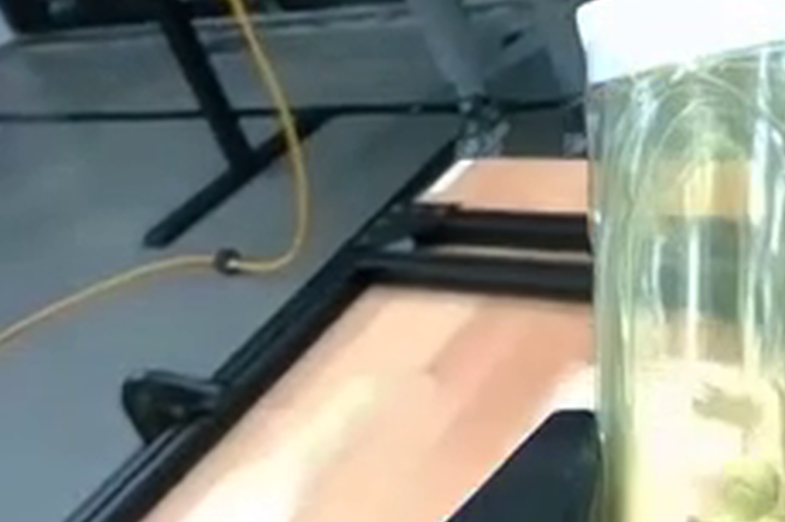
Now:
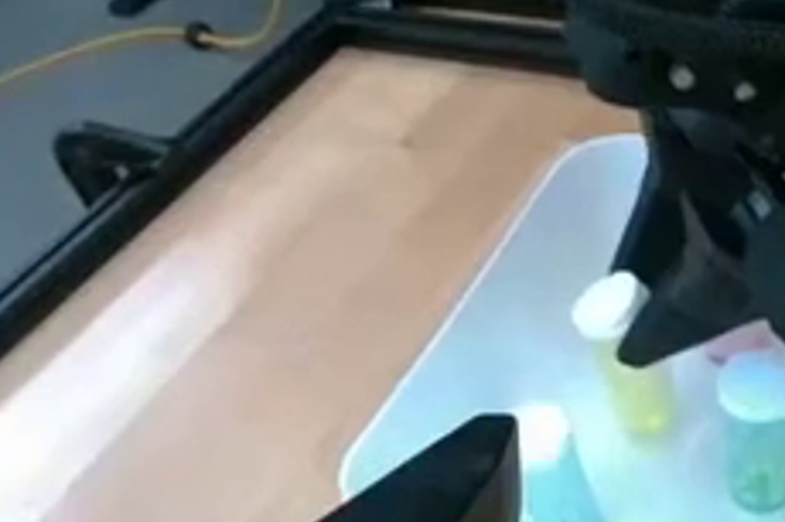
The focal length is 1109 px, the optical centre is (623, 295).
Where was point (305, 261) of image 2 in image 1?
[345, 482]
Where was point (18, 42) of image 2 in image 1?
[58, 278]
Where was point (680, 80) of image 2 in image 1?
moved
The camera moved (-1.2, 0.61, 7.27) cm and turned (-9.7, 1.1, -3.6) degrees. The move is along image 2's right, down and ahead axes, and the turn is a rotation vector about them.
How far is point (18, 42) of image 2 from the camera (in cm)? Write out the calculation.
In image 1: (58, 278)
Lens distortion: small
Corrected for the turn = (58, 278) rotated by (9.7, -1.1, 3.6) degrees = (27, 49)
Disparity in x = 27 − 18 = 9 px, too small to triangulate
Estimated depth ≈ 290.3 cm
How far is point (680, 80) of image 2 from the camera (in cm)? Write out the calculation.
In image 1: it moved, so can't triangulate
Estimated depth ≈ 30.1 cm
